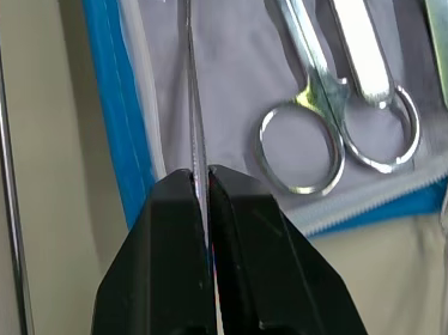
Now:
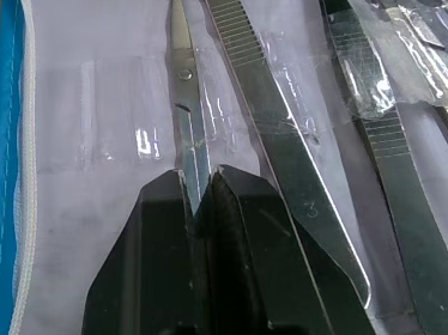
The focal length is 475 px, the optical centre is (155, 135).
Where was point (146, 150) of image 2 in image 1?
out of view
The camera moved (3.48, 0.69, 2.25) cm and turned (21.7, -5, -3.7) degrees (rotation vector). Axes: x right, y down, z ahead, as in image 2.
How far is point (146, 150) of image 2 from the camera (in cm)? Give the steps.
In image 1: out of view, so can't triangulate
Depth ≈ 11.1 cm
